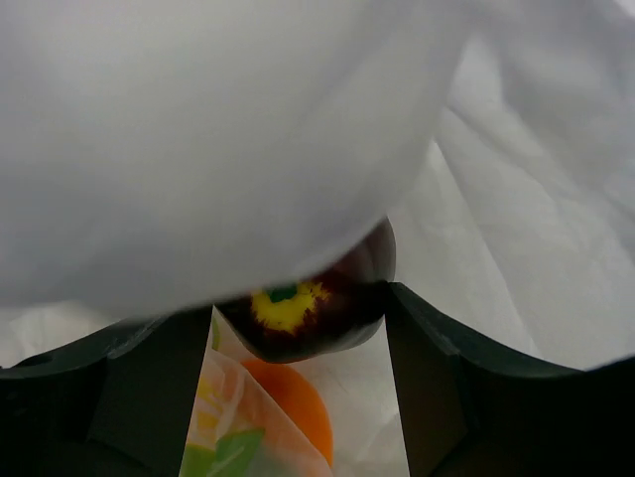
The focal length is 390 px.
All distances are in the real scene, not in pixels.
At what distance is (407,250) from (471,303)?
2.04 inches

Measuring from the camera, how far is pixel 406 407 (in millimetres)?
112

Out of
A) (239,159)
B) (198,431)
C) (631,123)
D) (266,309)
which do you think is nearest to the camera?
(266,309)

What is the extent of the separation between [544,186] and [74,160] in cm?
26.7

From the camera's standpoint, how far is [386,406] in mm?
222

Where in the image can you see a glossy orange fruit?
(298, 406)

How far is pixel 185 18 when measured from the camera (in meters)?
0.201

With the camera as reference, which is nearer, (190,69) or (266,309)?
(266,309)

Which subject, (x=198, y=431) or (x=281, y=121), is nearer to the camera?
(x=198, y=431)

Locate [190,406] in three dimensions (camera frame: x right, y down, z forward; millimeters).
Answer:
(-39, 51, 122)

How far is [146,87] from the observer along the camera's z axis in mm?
197

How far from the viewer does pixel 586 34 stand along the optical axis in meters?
0.239

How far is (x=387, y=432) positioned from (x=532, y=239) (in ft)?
0.477

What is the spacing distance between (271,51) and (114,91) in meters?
0.084

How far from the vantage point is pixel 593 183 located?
24.2cm

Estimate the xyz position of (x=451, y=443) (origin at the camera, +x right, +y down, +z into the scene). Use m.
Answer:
(0.028, 0.039, 0.076)

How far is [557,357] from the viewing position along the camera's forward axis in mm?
240

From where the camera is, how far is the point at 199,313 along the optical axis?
130 millimetres
